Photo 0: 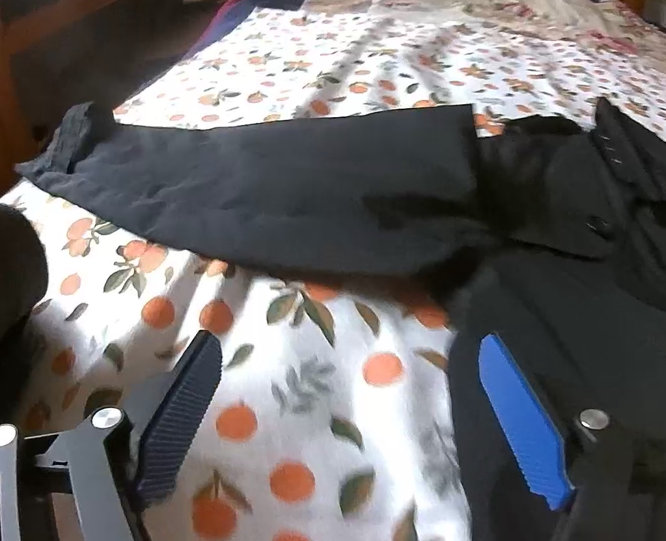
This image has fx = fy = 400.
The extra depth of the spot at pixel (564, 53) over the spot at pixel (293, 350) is 39.9 centimeters.
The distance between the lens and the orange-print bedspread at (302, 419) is 18.9 centimeters.
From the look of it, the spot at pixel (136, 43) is 99.3 centimeters from the camera.
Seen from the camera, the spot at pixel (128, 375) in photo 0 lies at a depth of 19.4 centimeters.
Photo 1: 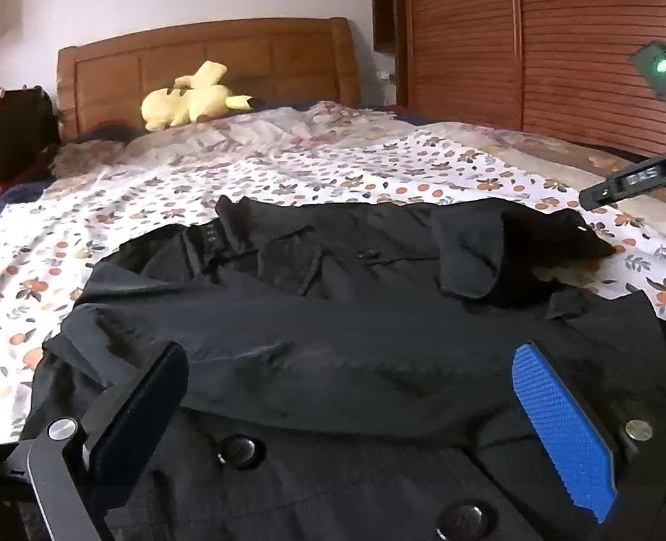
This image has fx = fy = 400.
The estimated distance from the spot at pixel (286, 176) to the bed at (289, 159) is 20.0 centimeters.
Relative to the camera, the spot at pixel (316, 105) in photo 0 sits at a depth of 37.2 centimeters.
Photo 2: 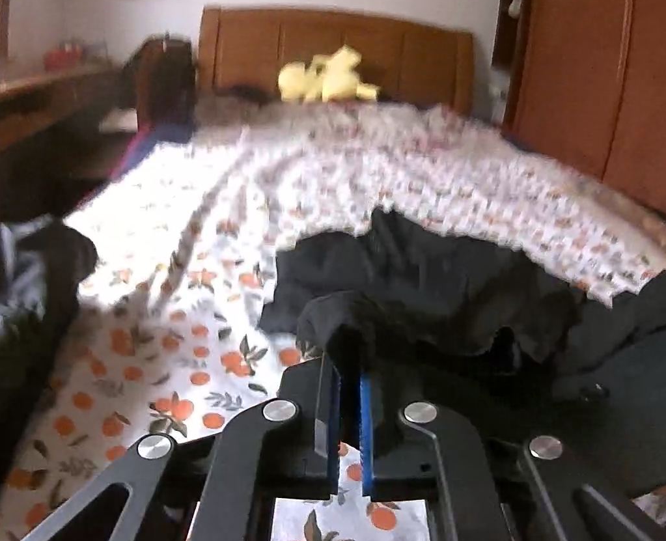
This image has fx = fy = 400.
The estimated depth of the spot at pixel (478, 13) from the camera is 183.8 centimeters.
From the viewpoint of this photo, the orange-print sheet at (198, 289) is 52.8 centimeters away.
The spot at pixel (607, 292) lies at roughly 58.3 centimeters from the camera.
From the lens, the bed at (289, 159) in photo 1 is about 98.8 centimeters away.
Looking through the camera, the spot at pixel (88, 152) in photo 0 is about 34.6 centimeters away.
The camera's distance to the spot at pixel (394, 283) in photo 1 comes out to 38.9 centimeters.
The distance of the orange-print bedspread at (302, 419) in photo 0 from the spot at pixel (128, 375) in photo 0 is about 9.7 centimeters.
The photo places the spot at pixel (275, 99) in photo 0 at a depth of 43.5 centimeters.
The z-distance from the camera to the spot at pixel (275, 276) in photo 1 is 42.0 centimeters.
